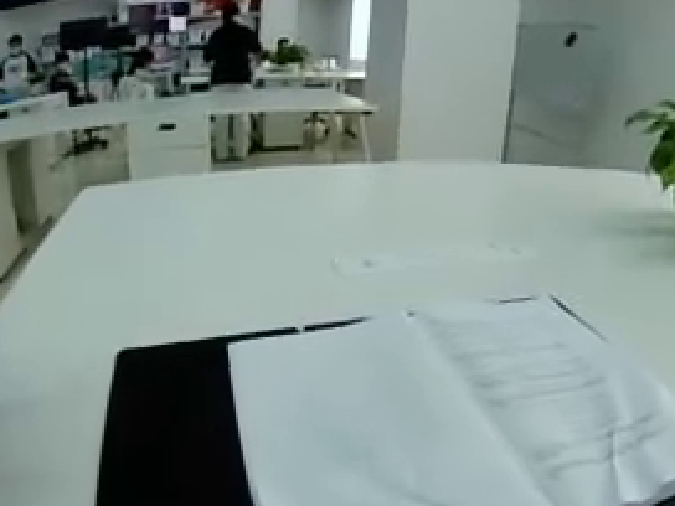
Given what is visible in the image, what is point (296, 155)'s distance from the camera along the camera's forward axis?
4.927 meters

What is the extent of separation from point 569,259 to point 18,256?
282.1 cm

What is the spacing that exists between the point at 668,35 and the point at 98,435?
3218mm

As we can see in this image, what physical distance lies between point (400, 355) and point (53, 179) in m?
3.540

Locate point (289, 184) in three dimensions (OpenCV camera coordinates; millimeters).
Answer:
(-98, -138, 1046)

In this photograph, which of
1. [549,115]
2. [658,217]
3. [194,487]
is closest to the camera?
[194,487]

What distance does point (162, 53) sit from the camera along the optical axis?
4718mm

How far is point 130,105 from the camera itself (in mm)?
2807

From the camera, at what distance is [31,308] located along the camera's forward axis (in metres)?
0.565

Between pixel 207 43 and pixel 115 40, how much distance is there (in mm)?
1526

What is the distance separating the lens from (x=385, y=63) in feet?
9.862

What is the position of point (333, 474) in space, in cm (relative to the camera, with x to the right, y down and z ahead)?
(-0.4, 15.0, 33.3)

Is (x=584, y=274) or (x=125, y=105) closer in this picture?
(x=584, y=274)

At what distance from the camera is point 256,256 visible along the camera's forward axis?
698 mm

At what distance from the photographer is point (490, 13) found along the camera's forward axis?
109.96 inches

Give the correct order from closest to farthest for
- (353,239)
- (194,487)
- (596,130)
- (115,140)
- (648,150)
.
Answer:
1. (194,487)
2. (353,239)
3. (648,150)
4. (596,130)
5. (115,140)

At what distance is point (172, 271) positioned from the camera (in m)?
0.655

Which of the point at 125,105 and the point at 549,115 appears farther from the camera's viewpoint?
the point at 549,115

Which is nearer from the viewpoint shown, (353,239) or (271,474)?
(271,474)

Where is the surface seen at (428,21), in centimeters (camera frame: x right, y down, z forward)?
(48.0, -133.0, 273.0)

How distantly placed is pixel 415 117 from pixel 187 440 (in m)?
2.796

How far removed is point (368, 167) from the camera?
1201 mm

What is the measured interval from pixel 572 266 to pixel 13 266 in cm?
276.5
